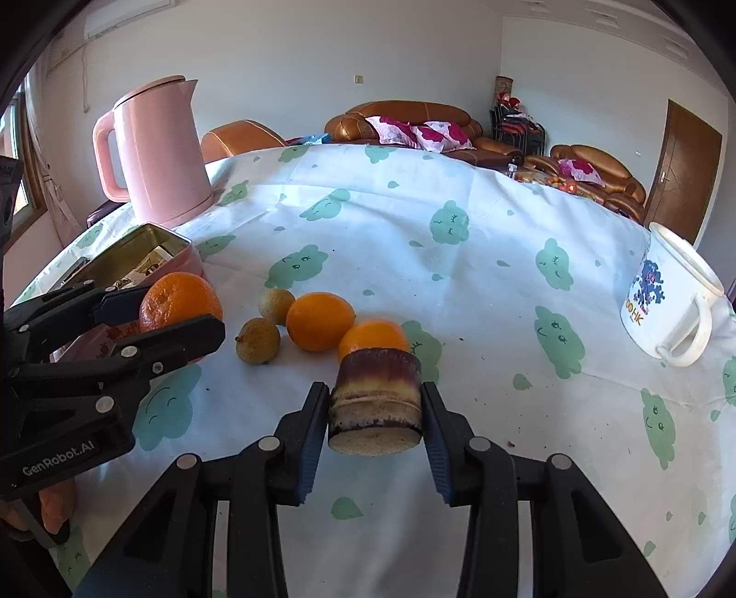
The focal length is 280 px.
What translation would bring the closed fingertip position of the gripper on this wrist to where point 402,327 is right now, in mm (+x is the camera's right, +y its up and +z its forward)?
(19, 30, 55)

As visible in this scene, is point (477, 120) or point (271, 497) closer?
point (271, 497)

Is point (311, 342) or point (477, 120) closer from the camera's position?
point (311, 342)

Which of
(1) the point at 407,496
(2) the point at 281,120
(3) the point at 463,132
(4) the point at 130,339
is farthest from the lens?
(3) the point at 463,132

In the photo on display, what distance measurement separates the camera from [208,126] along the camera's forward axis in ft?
5.33

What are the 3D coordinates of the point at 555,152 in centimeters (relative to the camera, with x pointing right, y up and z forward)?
(232.6, 208.5, 255.6)

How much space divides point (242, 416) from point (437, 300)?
15.0 cm

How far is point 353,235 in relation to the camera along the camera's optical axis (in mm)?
269

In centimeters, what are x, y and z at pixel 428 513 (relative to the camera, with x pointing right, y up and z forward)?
(2.5, -8.8, 10.2)

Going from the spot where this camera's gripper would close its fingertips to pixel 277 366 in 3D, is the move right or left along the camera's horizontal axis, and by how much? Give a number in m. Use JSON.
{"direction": "left", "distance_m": 0.057}

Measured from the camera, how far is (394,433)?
0.09 metres

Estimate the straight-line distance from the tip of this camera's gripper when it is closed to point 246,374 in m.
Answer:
0.08

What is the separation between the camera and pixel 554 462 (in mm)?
62

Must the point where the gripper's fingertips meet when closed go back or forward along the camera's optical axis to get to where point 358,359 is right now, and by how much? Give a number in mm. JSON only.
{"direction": "back", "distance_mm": 23}

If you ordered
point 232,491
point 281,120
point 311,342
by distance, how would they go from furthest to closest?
point 281,120 → point 311,342 → point 232,491

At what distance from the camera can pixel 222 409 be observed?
13.7 centimetres

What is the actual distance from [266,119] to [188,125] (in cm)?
225.7

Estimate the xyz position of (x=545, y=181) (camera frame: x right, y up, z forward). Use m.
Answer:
(1.215, 0.947, 1.530)

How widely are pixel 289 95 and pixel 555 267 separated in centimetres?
264.3

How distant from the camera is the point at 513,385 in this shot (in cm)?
14.9

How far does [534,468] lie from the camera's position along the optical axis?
66mm

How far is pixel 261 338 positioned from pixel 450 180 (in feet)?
0.88

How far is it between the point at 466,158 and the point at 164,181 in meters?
2.60

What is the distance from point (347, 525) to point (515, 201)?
325 millimetres

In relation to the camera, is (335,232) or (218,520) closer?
(218,520)

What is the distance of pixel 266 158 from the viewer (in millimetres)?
365

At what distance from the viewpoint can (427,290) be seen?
0.21 metres
